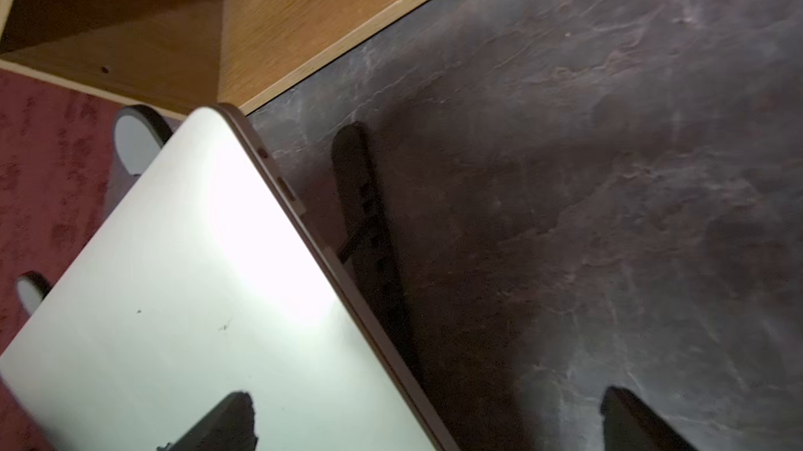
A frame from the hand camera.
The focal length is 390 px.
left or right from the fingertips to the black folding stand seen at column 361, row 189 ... left
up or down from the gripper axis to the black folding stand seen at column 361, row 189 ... down
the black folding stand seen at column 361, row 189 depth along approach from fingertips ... 16.5 cm
